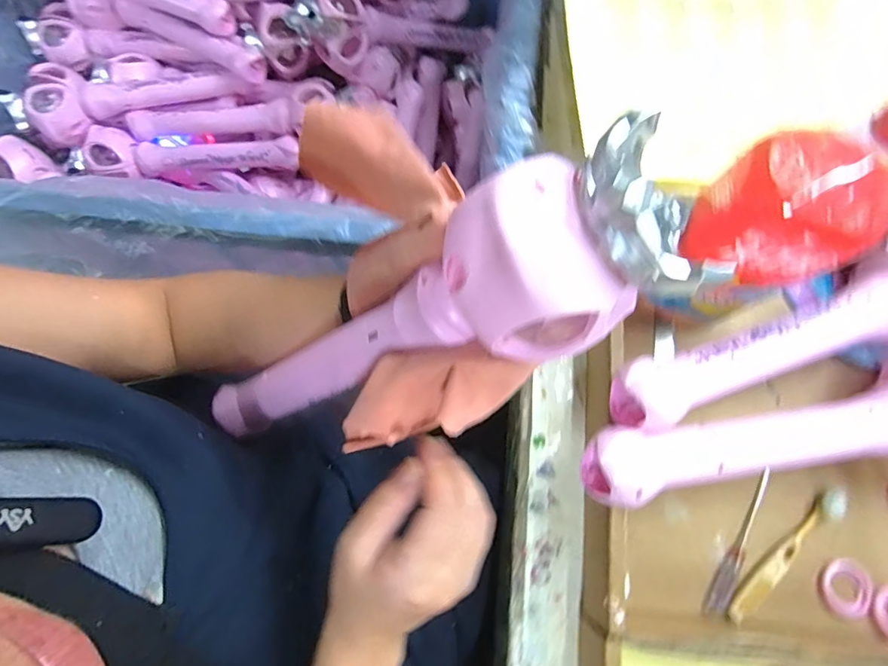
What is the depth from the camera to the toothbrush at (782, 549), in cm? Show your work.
Edges: (845, 491), (726, 616)
Physical size across the line of sight ~ 13.8 cm
Size in the image = sqrt((845 - 726)**2 + (616 - 491)**2) = 173 px
Focal length ~ 460 px
Depth = focal length * physical size / size in the image = 460 * 13.8 / 173 = 36.7 cm
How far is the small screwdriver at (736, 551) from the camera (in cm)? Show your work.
Edges: (769, 472), (709, 616)
Physical size across the line of sight ~ 12.5 cm
Size in the image = sqrt((769 - 709)**2 + (616 - 472)**2) = 156 px
Depth = focal length * physical size / size in the image = 460 * 12.5 / 156 = 36.9 cm
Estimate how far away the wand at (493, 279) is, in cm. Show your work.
Edges: (218, 422), (688, 198)
Physical size across the line of sight ~ 30.6 cm
Size in the image = sqrt((688 - 218)**2 + (422 - 198)**2) = 521 px
Depth = focal length * physical size / size in the image = 460 * 30.6 / 521 = 27.0 cm
